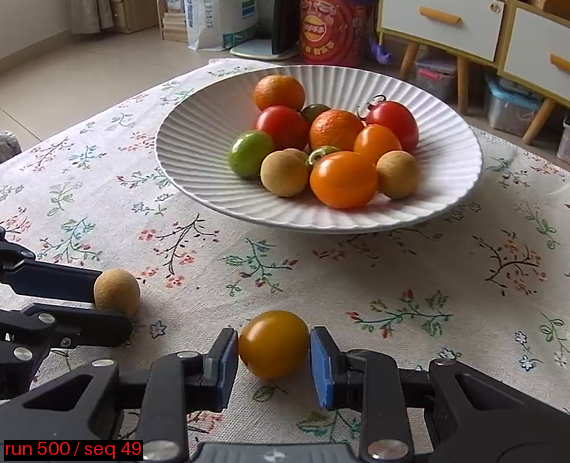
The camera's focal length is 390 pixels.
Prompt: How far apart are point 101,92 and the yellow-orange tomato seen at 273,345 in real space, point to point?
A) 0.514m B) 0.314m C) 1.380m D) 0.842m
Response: C)

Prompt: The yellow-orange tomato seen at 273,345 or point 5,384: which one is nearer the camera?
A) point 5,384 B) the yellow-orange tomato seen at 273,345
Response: A)

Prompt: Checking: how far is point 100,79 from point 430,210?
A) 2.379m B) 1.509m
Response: B)

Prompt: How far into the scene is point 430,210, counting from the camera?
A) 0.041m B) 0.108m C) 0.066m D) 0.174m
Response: D)

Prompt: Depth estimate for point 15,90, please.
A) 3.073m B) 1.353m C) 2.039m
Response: B)

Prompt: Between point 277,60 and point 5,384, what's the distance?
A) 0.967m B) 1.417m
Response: B)

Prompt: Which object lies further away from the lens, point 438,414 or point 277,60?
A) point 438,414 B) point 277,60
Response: B)

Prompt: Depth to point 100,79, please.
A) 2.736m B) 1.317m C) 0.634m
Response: B)

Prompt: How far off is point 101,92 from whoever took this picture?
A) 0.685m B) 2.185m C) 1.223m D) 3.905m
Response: C)

